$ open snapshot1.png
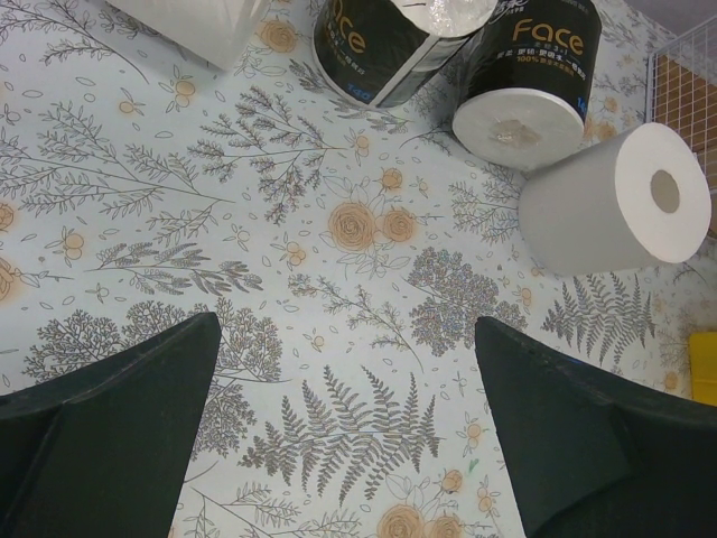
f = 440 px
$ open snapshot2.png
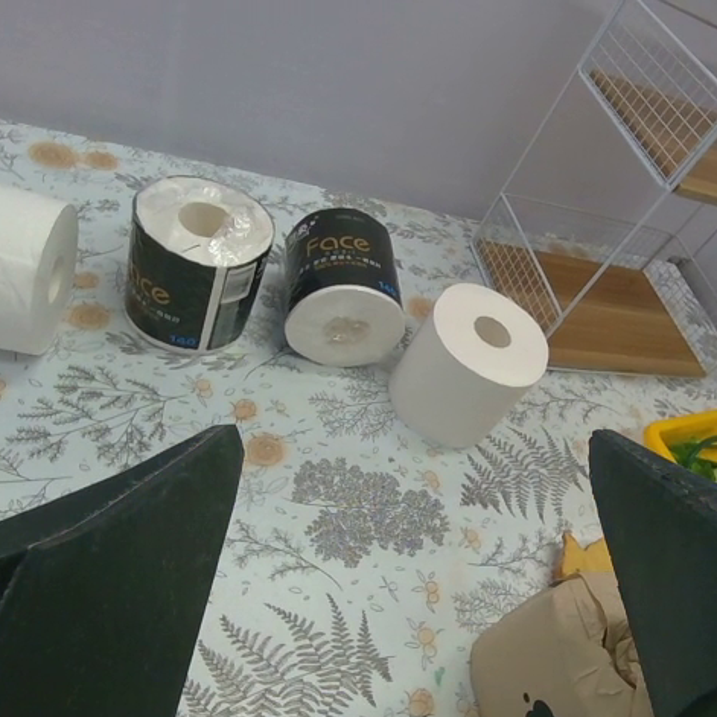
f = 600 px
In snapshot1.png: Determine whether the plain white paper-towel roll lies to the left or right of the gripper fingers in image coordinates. right
